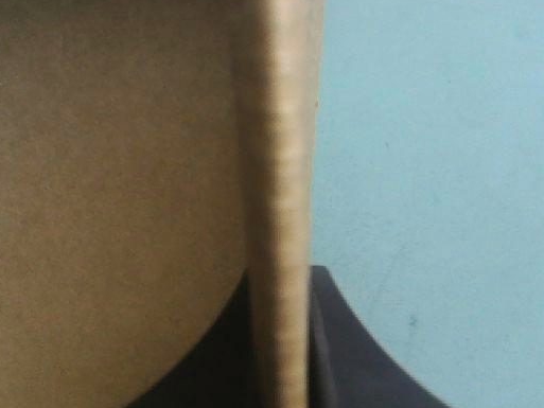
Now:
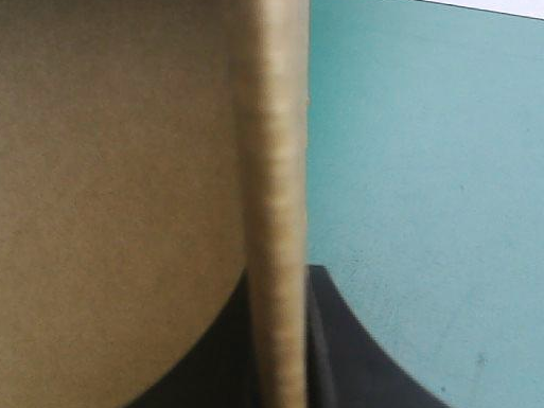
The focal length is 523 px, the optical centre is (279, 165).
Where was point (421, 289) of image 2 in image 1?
[350, 254]
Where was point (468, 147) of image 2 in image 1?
[391, 102]
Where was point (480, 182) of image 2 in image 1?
[405, 138]
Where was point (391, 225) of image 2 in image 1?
[317, 188]
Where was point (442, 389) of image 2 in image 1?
hidden
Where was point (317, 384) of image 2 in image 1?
on the gripper
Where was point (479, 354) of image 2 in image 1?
[411, 316]
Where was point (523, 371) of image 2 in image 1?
[454, 329]
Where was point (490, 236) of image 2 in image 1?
[417, 194]
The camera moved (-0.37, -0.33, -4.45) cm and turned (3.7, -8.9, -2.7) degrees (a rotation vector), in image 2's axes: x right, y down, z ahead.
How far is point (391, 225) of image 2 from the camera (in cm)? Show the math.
Match in image 1: (317, 188)
Lens distortion: small
Without the rotation = (317, 188) rotated by (-3.7, 8.9, 2.7) degrees = (399, 227)
Shift in x = 399 - 391 = 8 px, too small to triangulate
Depth by eye ≈ 46.5 cm
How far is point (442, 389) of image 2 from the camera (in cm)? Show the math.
Match in image 1: hidden, so can't triangulate
Depth by eye ≈ 40.2 cm
